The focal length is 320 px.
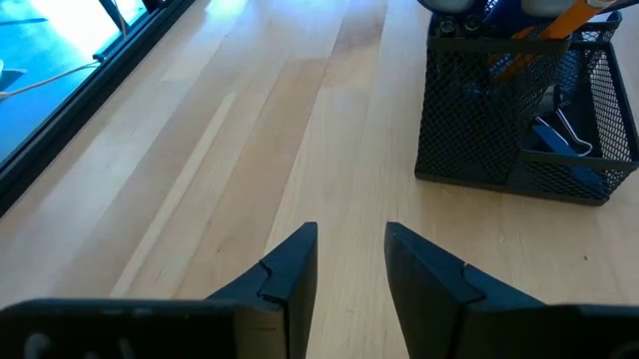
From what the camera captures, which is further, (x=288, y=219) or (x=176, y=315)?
(x=288, y=219)

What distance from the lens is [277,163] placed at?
24.5 cm

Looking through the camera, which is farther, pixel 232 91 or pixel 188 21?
pixel 188 21

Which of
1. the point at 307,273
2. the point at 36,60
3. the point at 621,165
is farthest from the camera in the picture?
the point at 36,60

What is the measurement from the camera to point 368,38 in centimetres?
32.9

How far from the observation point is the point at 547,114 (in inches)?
8.40

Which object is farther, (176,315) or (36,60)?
(36,60)

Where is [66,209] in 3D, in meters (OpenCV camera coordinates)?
(-0.203, 0.022, 0.254)

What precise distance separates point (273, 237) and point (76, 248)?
0.146 m

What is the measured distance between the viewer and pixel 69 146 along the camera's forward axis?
304 millimetres

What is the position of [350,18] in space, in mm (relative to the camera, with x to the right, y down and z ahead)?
(32, -185, 361)

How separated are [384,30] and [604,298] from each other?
0.944 ft

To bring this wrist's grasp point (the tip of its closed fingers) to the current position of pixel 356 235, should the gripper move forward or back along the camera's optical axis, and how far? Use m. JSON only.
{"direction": "forward", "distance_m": 0.087}

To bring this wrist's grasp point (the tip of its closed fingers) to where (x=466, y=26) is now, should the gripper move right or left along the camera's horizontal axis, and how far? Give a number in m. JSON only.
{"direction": "right", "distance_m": 0.052}

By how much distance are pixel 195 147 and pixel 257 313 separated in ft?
0.840

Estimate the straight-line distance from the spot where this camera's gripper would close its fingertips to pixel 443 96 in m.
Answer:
0.098

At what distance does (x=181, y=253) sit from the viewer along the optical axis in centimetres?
21.0

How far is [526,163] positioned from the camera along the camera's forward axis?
18.2 centimetres

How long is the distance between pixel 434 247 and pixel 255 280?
0.154ft

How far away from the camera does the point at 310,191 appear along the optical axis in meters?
0.223

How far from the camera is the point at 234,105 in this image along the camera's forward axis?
11.76 inches

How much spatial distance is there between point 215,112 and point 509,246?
25.6cm

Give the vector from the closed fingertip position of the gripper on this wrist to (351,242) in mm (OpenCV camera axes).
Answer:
(8, 17, 85)

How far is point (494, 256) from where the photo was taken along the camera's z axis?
0.175 m

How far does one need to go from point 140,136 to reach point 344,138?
191 millimetres

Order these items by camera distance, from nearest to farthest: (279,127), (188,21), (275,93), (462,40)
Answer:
(462,40), (279,127), (275,93), (188,21)

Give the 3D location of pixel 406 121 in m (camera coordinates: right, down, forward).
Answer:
(0.065, -0.047, 0.248)
